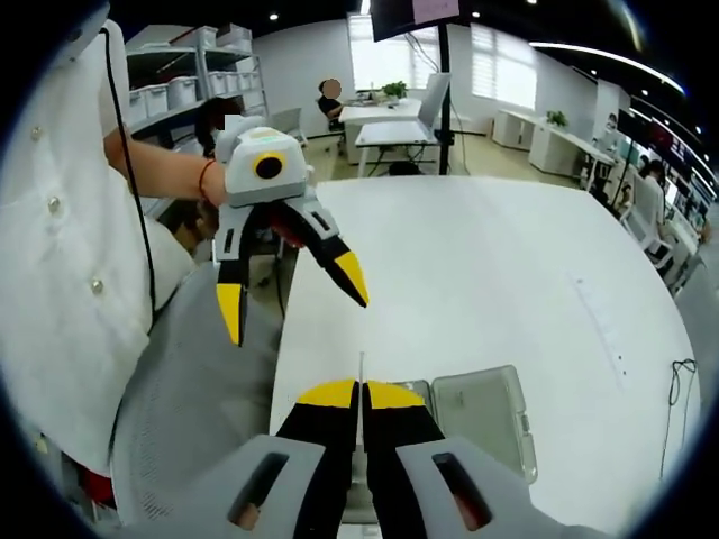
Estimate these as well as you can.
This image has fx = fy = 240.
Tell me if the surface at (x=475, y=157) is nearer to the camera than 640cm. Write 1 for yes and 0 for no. 1
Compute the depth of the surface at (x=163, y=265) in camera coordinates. 20.0cm.
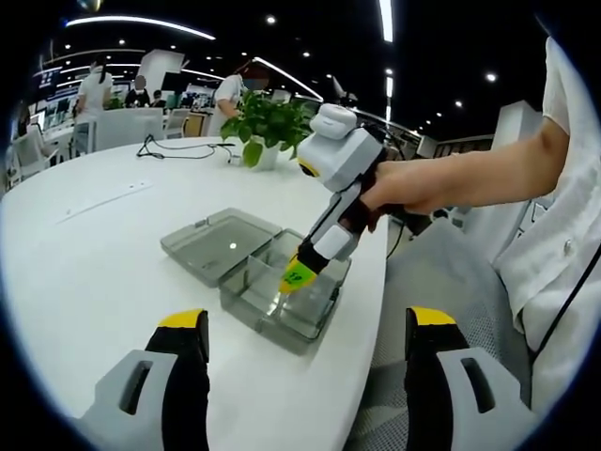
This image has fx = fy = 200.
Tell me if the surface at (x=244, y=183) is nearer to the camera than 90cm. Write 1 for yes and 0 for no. 1
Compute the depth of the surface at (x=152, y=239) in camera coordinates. 25.1cm.
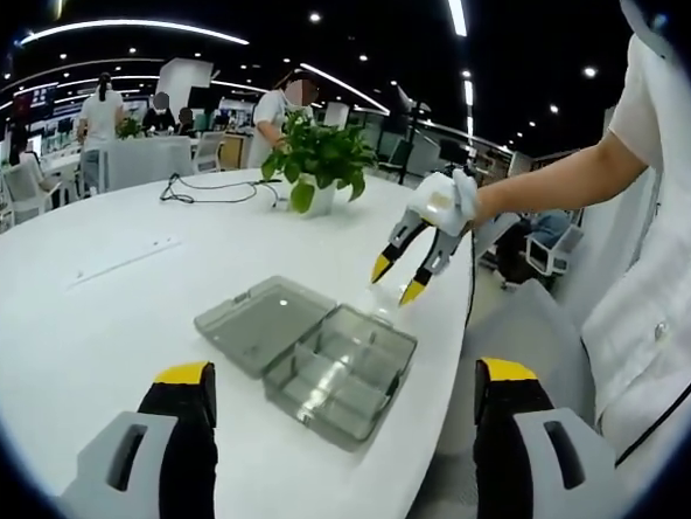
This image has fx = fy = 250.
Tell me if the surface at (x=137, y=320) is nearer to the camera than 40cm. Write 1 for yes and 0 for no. 1
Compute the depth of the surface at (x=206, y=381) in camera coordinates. 7.8cm.
